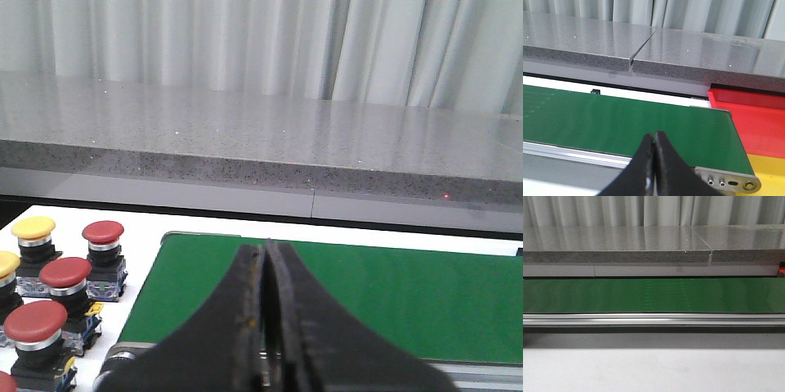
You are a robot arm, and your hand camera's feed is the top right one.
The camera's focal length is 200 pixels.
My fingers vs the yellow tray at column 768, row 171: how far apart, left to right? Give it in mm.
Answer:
188 mm right
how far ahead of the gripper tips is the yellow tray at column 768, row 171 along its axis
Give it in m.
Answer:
0.174 m
